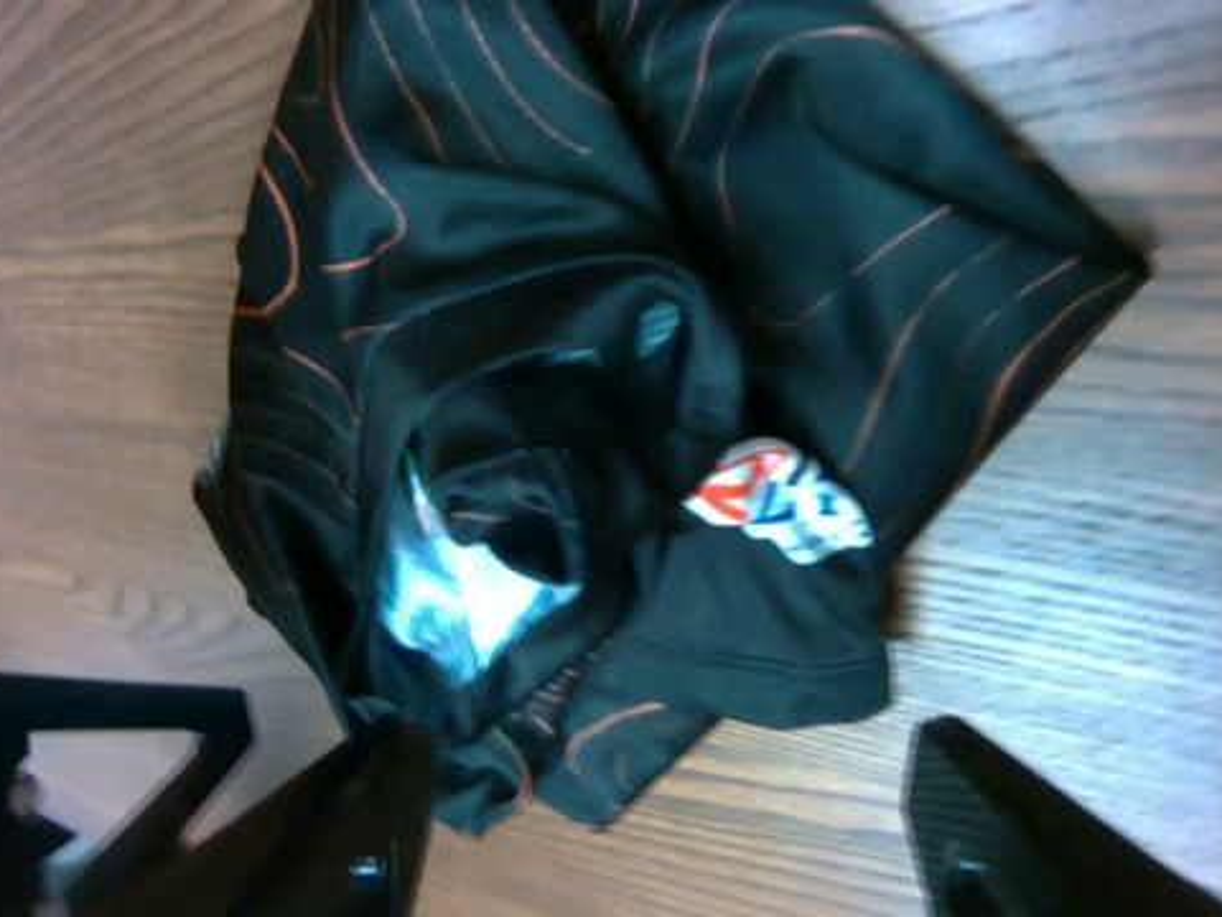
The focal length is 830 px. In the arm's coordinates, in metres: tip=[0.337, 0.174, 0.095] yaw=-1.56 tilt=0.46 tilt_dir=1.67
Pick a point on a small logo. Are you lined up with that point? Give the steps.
Small logo: pixel (767, 495)
Spot straight below the gripper: (854, 470)
Error right in the image ≈ -0.016 m
Error up in the image ≈ -0.007 m
Image right, in the arm's axes = (cos(yaw), sin(yaw)) = (cos(-1.56), sin(-1.56)) = (0.011, -1.000)
Image up, in the arm's axes = (-sin(yaw), cos(yaw)) = (1.000, 0.011)
Move = error right × image right + error up × image up = -0.016 × (0.011, -1.000) + (-0.007) × (1.000, 0.011) = (-0.007, 0.016) m
Goal = tip + move = (0.337, 0.174) + (-0.007, 0.016) = (0.330, 0.190) m
Distance to move = √((-0.007)² + 0.016²) = 0.017 m
Lined up (within 0.02 m)? 0.017 < 0.02, so yes
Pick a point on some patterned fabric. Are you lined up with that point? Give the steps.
Patterned fabric: pixel (655, 230)
Spot straight below the gripper: (854, 470)
Error right in the image ≈ -0.041 m
Error up in the image ≈ 0.042 m
Image right, in the arm's axes = (cos(yaw), sin(yaw)) = (cos(-1.56), sin(-1.56)) = (0.011, -1.000)
Image up, in the arm's axes = (-sin(yaw), cos(yaw)) = (1.000, 0.011)
Move = error right × image right + error up × image up = -0.041 × (0.011, -1.000) + 0.042 × (1.000, 0.011) = (0.042, 0.041) m
Goal = tip + move = (0.337, 0.174) + (0.042, 0.041) = (0.379, 0.215) m
Distance to move = √(0.042² + 0.041²) = 0.059 m
Lined up (within 0.02 m)? 0.059 ≥ 0.02, so no
